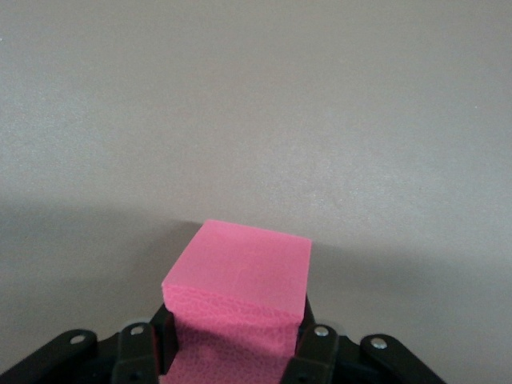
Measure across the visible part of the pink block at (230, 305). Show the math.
Real size ≈ 5.7 cm
Opposite edges: (164, 298), (302, 313)
Size in the image = √((302 - 164)² + (313 - 298)²) = 139 px
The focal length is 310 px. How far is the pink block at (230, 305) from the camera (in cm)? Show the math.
Distance = focal length × real size / size in the image = 310 × 5.7 / 139 = 12.7 cm
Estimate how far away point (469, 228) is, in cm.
24.5
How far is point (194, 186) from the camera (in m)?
0.210
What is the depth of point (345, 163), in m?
0.228
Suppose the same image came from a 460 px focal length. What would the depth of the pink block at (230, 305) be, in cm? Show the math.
Distance = focal length × real size / size in the image = 460 × 5.7 / 139 = 18.9 cm
